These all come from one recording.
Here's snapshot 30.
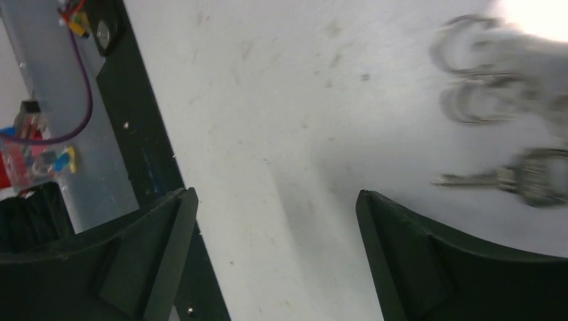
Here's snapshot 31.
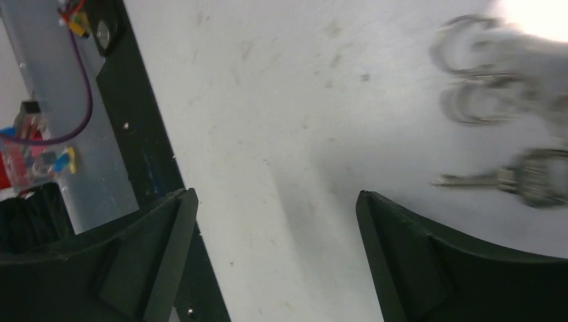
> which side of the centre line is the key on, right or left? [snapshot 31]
right
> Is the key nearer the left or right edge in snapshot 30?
right
